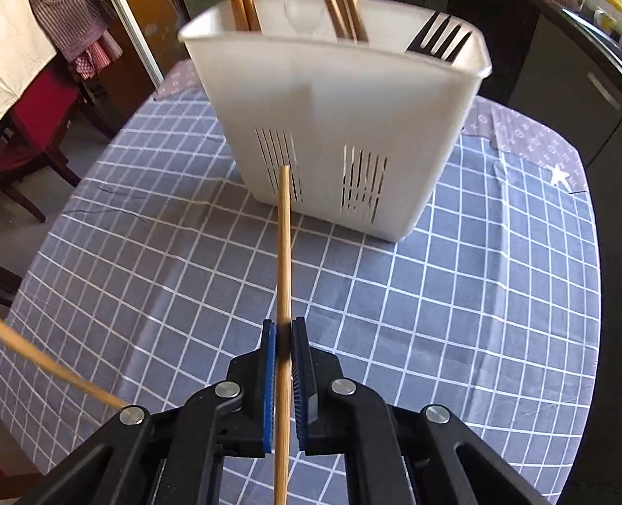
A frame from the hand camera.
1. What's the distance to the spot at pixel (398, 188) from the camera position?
166 mm
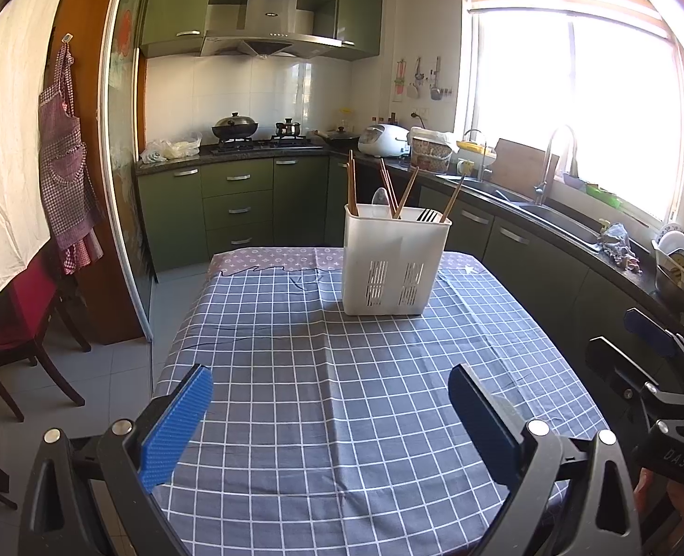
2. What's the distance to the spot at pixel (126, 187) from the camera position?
1134 mm
